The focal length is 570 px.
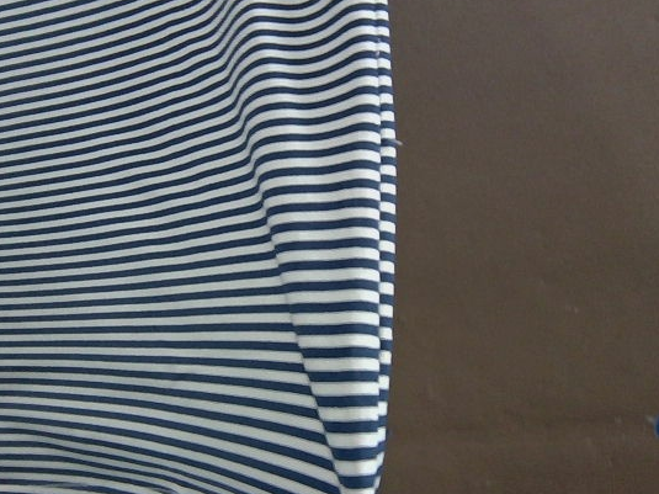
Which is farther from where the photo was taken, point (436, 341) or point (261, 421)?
point (436, 341)

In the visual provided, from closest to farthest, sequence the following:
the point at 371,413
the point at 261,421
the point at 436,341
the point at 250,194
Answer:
the point at 371,413 → the point at 261,421 → the point at 250,194 → the point at 436,341

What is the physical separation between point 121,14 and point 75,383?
16.3 centimetres

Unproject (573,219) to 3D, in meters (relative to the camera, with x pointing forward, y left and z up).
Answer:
(0.249, -0.105, 0.012)

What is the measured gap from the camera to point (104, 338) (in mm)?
228

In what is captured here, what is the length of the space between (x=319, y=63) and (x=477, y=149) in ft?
0.278

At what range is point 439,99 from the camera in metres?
0.255

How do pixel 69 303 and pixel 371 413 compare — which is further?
pixel 69 303

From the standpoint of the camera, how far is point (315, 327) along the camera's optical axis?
0.185 metres

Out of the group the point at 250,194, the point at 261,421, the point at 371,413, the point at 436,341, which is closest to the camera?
the point at 371,413

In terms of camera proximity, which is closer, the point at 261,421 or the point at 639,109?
the point at 261,421

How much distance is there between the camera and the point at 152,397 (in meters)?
0.215

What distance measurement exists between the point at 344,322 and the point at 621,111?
0.508ft

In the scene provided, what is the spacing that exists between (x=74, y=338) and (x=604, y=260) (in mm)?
226

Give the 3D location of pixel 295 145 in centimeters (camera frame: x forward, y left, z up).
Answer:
(20.2, 1.2, 3.6)

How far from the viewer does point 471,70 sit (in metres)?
0.251

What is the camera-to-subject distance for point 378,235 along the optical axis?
0.627 feet

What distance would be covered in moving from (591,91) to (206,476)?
0.218m

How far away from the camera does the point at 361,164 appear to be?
19.5cm

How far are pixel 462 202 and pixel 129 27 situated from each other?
0.168 m

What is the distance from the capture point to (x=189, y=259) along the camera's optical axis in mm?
228

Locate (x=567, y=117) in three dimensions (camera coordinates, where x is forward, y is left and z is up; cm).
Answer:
(24.6, -10.1, 5.5)

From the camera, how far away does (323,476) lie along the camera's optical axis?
0.182 metres
